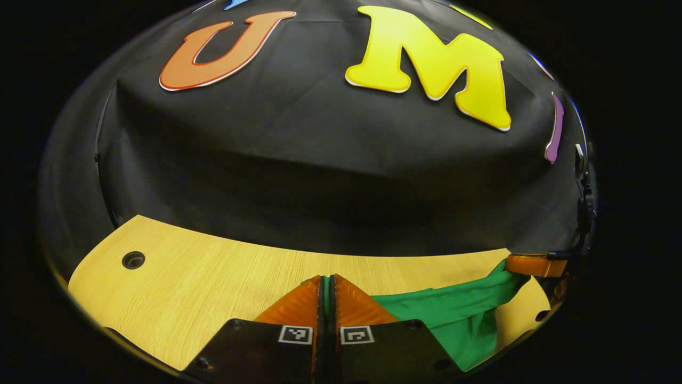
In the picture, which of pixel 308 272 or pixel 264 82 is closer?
pixel 264 82

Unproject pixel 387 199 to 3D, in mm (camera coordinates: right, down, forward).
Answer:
(77, 9, 277)

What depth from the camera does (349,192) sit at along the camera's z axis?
26.8cm

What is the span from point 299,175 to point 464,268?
0.397 meters

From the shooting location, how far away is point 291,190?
0.863 feet

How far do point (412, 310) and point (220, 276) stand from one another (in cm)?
28.3

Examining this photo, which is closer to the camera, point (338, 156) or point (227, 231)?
point (338, 156)

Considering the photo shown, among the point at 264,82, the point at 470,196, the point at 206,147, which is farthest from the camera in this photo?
the point at 470,196

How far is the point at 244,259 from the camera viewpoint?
0.755 ft

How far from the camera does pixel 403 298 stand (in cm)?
19.2

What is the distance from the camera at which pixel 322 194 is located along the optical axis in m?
0.268

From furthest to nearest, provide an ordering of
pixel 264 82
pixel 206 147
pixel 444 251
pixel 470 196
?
pixel 444 251 → pixel 470 196 → pixel 206 147 → pixel 264 82

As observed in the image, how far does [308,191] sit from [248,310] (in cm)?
22.2

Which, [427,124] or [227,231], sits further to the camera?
[227,231]

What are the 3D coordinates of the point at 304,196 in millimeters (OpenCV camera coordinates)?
(-58, 3, 269)

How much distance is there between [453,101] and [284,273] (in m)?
0.426

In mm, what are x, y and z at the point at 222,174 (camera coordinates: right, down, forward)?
(-203, -39, 242)

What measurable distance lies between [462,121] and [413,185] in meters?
0.170

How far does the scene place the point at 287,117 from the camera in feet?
0.683

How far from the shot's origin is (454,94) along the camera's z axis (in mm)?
198

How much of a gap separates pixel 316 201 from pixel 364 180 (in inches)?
3.35

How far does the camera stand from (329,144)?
0.765 feet

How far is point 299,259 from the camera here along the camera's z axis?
0.858 ft
